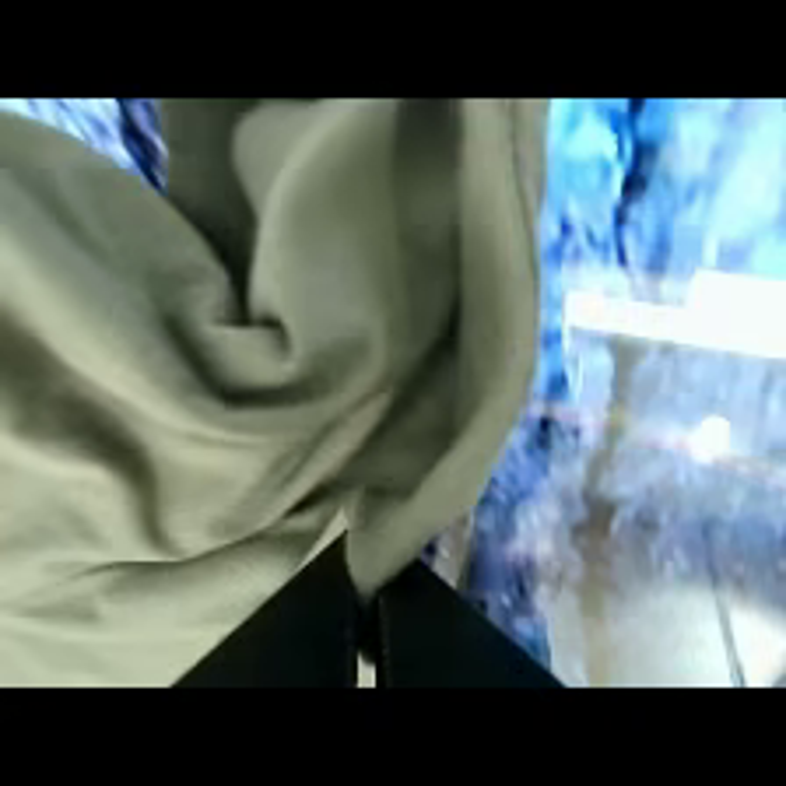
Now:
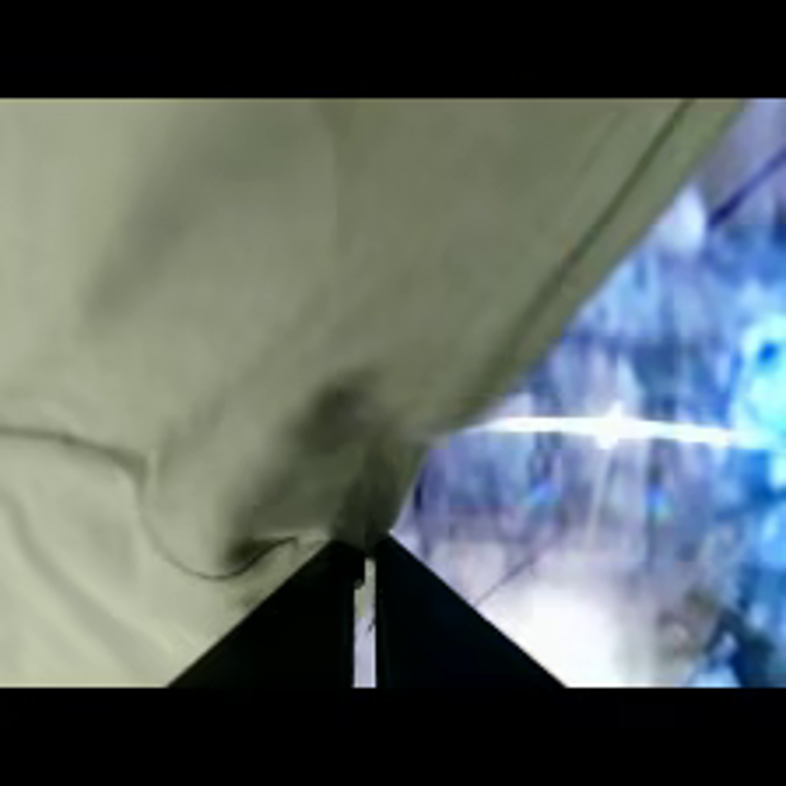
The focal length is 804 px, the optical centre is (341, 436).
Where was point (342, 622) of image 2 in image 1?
on the gripper
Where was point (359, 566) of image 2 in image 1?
on the gripper
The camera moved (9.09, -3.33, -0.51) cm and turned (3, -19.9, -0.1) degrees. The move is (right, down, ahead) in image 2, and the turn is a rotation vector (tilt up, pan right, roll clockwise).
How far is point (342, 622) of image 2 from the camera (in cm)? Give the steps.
In image 1: it moves with the camera, so can't triangulate
Estimated depth ≈ 12.3 cm
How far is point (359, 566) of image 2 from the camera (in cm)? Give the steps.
In image 1: it moves with the camera, so can't triangulate
Estimated depth ≈ 14.5 cm
